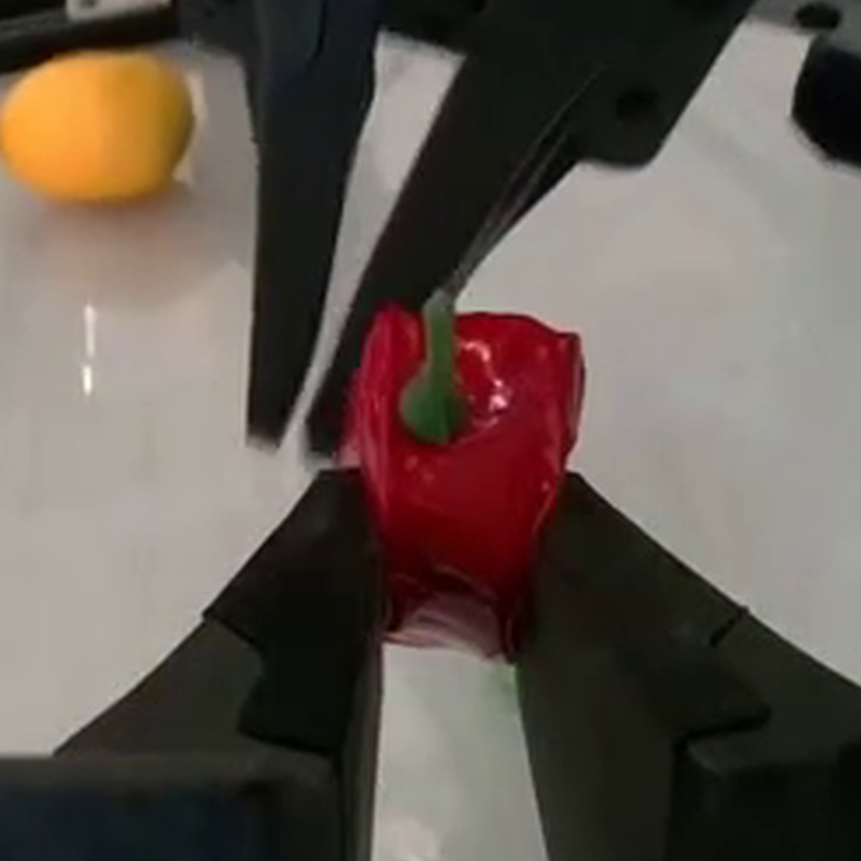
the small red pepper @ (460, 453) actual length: 2.9 cm
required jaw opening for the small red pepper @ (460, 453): 1.8 cm
